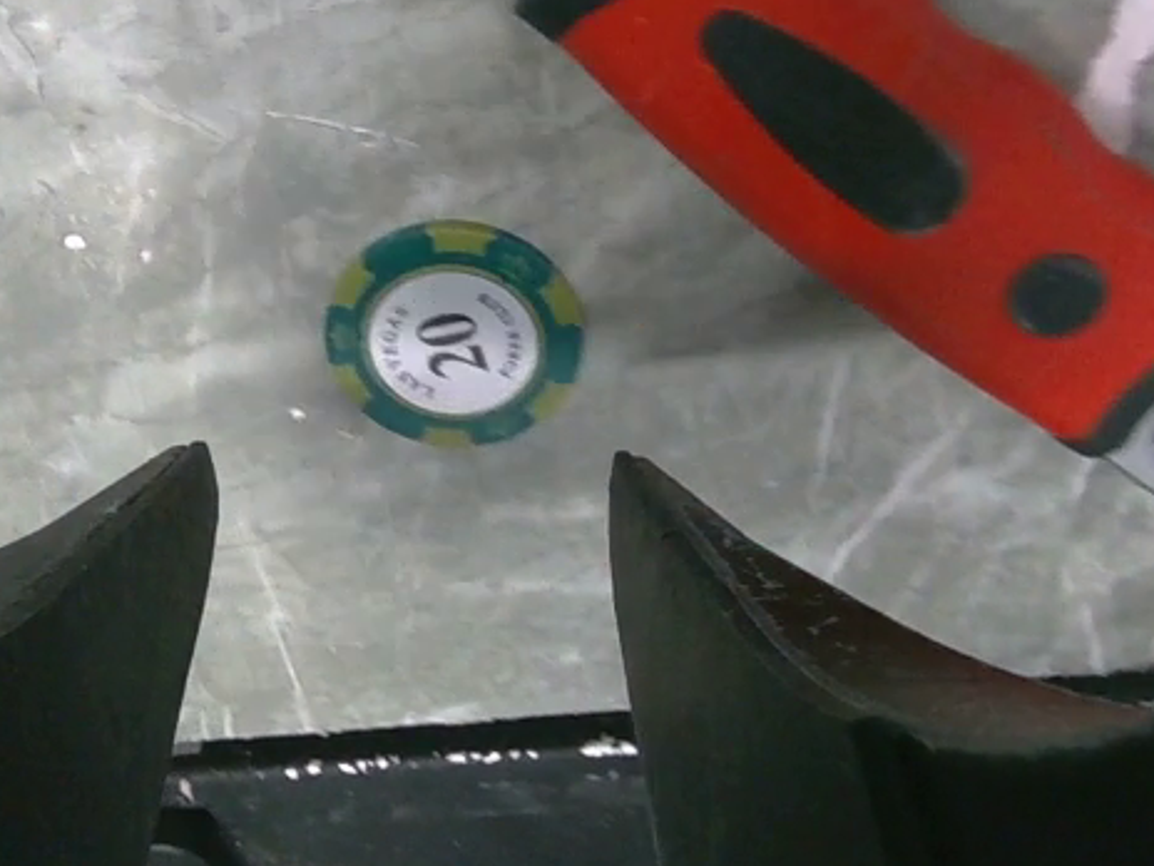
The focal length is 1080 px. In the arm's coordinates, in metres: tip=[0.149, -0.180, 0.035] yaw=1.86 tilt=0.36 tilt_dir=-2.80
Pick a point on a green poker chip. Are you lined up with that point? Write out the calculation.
Green poker chip: pixel (451, 319)
Going straight down, the gripper lands at: (419, 373)
Error right in the picture ≈ 0.005 m
Error up in the picture ≈ 0.010 m
Picture right, in the arm's axes = (cos(yaw), sin(yaw)) = (cos(1.86), sin(1.86)) = (-0.285, 0.958)
Picture up, in the arm's axes = (-sin(yaw), cos(yaw)) = (-0.958, -0.285)
Move = error right · picture right + error up · picture up = 0.005 · (-0.285, 0.958) + 0.010 · (-0.958, -0.285) = (-0.011, 0.002) m
Goal = tip + move = (0.149, -0.180) + (-0.011, 0.002) = (0.138, -0.178) m
Length of the move = √((-0.011)² + 0.002²) = 0.011 m
Lined up (within 0.02 m)? 0.011 < 0.02, so yes
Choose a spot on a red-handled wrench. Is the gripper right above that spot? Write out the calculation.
Red-handled wrench: pixel (876, 133)
Going straight down, the gripper lands at: (419, 373)
Error right in the picture ≈ 0.056 m
Error up in the picture ≈ 0.049 m
Picture right, in the arm's axes = (cos(yaw), sin(yaw)) = (cos(1.86), sin(1.86)) = (-0.285, 0.958)
Picture up, in the arm's axes = (-sin(yaw), cos(yaw)) = (-0.958, -0.285)
Move = error right · picture right + error up · picture up = 0.056 · (-0.285, 0.958) + 0.049 · (-0.958, -0.285) = (-0.063, 0.040) m
Goal = tip + move = (0.149, -0.180) + (-0.063, 0.040) = (0.086, -0.140) m
Length of the move = √((-0.063)² + 0.040²) = 0.075 m
Lined up (within 0.02 m)? 0.075 ≥ 0.02, so no
